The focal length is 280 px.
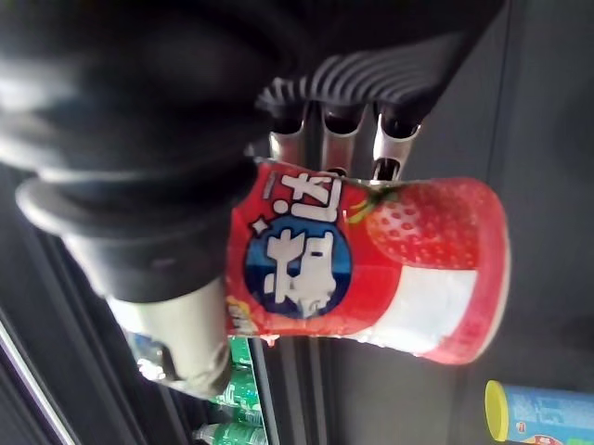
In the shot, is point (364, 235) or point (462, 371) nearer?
point (364, 235)

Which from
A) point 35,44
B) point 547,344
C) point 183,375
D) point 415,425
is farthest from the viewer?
point 415,425

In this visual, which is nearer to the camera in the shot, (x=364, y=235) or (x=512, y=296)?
(x=364, y=235)

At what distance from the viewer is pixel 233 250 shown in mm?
84

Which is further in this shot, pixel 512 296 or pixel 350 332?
pixel 512 296

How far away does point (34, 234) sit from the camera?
372mm

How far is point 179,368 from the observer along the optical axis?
73 millimetres

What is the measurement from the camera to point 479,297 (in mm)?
82

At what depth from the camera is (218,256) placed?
66 millimetres

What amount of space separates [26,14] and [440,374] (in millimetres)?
569

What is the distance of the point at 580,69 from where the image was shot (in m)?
0.273

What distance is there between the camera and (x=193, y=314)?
0.221 ft

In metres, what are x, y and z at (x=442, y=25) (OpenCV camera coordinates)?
(0.031, -0.042, 0.057)

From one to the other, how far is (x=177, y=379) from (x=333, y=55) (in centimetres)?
8.8

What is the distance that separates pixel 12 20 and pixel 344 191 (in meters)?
0.080

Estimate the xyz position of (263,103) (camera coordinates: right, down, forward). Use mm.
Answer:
(-10, -46, 100)

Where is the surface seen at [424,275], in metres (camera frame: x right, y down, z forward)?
(0.041, 0.013, 0.086)

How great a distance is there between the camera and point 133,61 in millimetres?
37

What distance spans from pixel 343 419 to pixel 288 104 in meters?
0.680

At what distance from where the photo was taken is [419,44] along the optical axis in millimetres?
62

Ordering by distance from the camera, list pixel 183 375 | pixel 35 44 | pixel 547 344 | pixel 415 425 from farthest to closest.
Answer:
pixel 415 425
pixel 547 344
pixel 183 375
pixel 35 44
